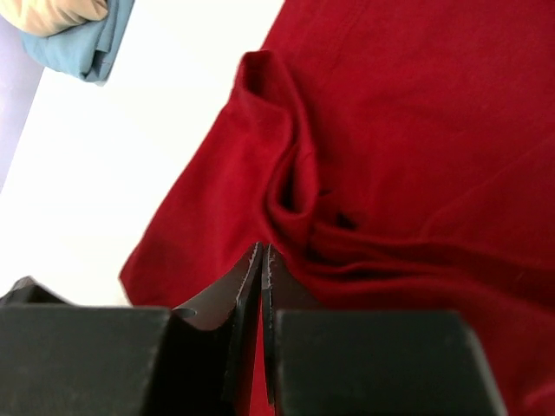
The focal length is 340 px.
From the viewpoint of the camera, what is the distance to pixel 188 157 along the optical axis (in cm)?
26.6

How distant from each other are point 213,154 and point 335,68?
0.317 feet

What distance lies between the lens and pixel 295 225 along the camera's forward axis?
0.18 metres

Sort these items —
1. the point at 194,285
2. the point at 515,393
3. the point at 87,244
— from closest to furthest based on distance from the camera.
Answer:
1. the point at 515,393
2. the point at 194,285
3. the point at 87,244

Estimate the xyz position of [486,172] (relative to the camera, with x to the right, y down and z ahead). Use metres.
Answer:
(0.088, -0.017, 0.143)

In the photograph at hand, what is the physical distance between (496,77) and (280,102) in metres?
0.11

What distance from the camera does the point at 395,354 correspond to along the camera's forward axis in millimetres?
32

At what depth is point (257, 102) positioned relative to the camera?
20.5 centimetres

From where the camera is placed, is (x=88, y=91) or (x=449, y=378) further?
(x=88, y=91)

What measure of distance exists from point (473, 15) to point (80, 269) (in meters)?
0.40

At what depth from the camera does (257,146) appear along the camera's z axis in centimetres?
21.2

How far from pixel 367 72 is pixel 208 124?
0.12 m

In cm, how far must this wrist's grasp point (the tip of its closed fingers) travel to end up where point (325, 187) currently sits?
5.7

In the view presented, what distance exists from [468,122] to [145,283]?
0.22m

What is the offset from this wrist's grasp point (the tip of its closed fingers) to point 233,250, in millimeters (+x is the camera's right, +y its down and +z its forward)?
(-21, 7, 63)

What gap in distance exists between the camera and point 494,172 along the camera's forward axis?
141mm

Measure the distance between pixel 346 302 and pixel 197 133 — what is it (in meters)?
0.17

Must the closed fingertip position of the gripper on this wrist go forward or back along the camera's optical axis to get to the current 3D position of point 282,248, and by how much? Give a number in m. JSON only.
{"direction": "forward", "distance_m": 0.030}

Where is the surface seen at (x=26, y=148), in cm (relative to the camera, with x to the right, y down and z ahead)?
(-39.0, -10.0, 52.0)

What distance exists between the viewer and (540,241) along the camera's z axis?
128 millimetres

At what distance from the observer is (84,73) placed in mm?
360

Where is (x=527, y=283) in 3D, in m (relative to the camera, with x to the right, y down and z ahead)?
(0.096, 0.027, 0.129)

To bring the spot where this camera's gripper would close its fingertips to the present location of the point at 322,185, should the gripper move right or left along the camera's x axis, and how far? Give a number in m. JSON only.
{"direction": "right", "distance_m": 0.031}

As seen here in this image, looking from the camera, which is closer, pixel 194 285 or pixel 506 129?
pixel 506 129

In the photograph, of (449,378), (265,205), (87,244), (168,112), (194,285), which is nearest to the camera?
(449,378)

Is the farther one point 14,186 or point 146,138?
point 14,186

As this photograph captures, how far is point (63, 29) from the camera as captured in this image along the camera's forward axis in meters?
0.38
